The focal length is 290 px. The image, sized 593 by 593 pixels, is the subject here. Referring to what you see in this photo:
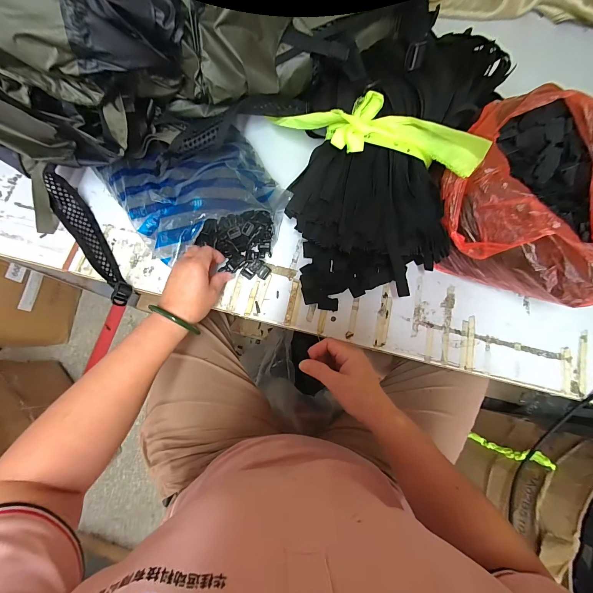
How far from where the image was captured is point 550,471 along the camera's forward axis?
610 mm

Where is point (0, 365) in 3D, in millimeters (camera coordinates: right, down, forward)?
(-884, 206, 851)

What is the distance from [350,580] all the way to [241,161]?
0.493m

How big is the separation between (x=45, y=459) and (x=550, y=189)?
0.657 metres

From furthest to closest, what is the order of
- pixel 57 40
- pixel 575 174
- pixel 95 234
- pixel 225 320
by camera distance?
pixel 225 320 > pixel 95 234 > pixel 575 174 > pixel 57 40

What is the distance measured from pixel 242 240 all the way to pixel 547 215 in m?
0.385

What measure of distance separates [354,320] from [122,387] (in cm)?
31.4

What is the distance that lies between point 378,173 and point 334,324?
0.224 m

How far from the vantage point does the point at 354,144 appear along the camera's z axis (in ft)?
1.215

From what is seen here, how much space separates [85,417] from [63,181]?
0.379 m

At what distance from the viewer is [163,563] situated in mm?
186

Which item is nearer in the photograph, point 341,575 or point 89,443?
point 341,575

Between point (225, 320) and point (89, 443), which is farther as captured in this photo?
point (225, 320)

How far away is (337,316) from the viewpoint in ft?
1.454

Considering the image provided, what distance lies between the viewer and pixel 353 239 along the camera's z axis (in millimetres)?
404

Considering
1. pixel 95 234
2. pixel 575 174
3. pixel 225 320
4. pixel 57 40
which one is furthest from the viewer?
pixel 225 320

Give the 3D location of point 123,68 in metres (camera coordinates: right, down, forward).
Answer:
(-0.200, -0.262, 0.329)

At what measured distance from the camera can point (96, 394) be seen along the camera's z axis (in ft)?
0.957

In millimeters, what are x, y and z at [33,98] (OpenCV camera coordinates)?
(-318, -239, 344)

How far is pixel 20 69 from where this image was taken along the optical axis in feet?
1.015

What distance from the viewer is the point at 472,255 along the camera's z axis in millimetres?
371

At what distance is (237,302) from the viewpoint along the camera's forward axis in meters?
0.447

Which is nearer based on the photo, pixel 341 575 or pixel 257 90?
pixel 341 575
